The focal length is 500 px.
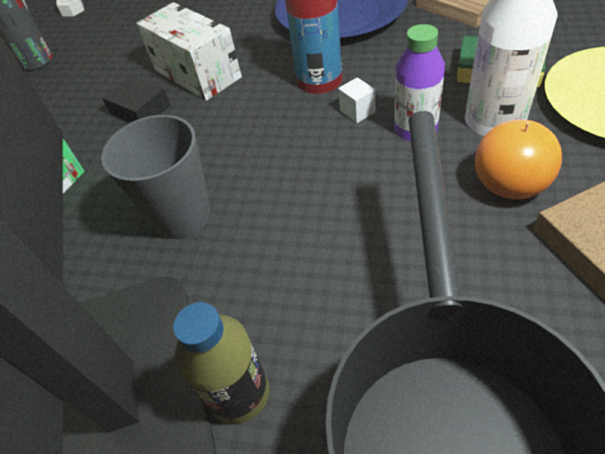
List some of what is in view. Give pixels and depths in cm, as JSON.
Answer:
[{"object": "block", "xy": [136, 100], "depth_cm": 65.3}, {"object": "box", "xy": [190, 50], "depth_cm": 62.4}, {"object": "cup", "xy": [167, 190], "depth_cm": 46.4}]

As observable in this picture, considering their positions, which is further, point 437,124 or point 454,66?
point 454,66

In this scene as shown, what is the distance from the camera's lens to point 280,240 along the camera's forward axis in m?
0.52

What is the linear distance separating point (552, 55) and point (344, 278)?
0.43 m

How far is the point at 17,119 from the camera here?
42.6 centimetres

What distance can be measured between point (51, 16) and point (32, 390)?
0.81 metres

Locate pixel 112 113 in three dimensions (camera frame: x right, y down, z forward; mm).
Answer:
(-260, -154, 683)

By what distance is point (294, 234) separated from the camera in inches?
20.42

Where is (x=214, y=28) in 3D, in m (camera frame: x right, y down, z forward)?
(-0.115, -0.258, 0.651)

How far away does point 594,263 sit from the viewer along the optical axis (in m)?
0.43

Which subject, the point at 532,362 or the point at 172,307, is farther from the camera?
the point at 172,307

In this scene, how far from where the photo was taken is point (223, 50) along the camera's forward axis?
65.9 cm

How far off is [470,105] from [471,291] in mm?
232

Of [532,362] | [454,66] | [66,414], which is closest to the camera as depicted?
[532,362]

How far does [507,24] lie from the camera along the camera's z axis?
1.548ft

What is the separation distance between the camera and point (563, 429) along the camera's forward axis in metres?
0.35

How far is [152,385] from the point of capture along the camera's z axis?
0.42 metres

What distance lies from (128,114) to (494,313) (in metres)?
0.52
